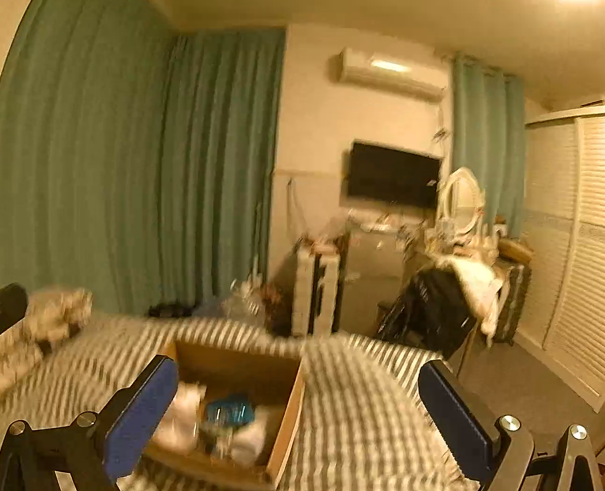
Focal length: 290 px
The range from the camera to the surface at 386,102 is 2.08 m.
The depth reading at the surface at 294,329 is 1.91 m.
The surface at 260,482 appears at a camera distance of 0.24 m.
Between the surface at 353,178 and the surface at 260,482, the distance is 2.07 m.
